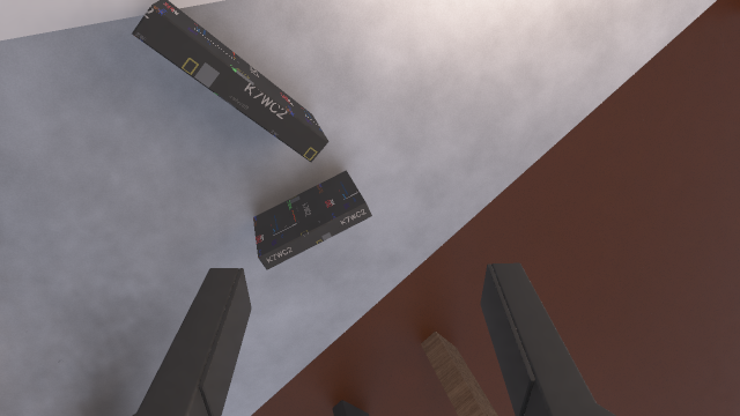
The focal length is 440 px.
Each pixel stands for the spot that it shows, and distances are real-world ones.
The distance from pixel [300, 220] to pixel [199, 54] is 121 millimeters.
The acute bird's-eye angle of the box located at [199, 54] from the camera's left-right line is 43 deg.
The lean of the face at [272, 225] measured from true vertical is 0 deg.
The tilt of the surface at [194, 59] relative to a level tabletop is 0 deg.
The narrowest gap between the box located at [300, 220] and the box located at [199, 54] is 42 millimeters.
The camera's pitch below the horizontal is 57 deg.
